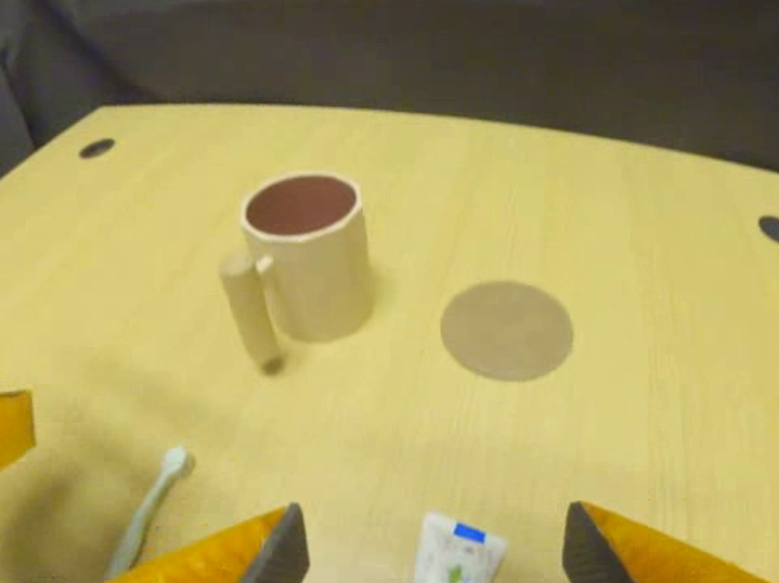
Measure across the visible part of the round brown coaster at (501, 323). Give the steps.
Real size ~ 9.2 cm
Edge pixels: (441, 331), (572, 331)
Apparent size = 572 - 441 = 131 px
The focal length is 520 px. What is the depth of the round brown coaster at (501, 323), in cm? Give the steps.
Depth = focal length * real size / apparent size = 520 * 9.2 / 131 = 36.5 cm
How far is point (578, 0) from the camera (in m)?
0.43
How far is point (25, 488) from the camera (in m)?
0.23
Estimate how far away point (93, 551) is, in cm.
21.0
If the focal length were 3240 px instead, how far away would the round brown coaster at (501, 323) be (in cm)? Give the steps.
Depth = focal length * real size / apparent size = 3240 * 9.2 / 131 = 227.5 cm
